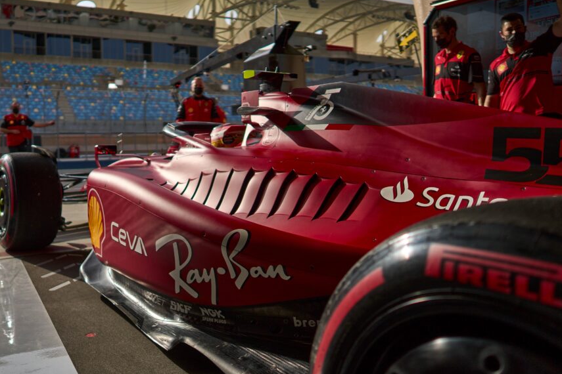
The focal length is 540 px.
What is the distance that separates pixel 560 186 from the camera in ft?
5.58

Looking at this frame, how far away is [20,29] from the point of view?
3337cm

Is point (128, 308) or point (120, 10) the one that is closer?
point (128, 308)

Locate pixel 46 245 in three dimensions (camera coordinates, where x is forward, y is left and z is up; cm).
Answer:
(464, 205, -51)

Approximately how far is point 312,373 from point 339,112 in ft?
4.58

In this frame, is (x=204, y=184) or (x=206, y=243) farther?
(x=204, y=184)

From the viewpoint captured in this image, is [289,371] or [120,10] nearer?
[289,371]

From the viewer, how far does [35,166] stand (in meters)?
4.44

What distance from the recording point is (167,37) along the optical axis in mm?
38563

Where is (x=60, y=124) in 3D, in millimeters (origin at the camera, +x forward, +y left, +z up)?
(26183, 10861, 3054)

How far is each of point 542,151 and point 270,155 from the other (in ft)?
3.88

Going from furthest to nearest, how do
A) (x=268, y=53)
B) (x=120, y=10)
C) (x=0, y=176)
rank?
(x=120, y=10) → (x=268, y=53) → (x=0, y=176)

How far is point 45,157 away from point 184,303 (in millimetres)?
2849

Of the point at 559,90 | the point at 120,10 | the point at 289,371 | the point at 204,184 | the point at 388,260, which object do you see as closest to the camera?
the point at 388,260

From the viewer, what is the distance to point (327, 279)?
1.93 metres

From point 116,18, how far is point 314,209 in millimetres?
38535

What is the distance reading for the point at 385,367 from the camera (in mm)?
1020

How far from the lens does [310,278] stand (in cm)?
197

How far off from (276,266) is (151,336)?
832mm

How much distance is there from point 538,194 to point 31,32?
1480 inches

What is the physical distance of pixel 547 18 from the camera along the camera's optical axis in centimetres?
398

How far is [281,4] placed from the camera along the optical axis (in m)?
44.6

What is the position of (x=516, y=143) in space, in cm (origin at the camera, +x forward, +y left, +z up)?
(183, -79, 15)
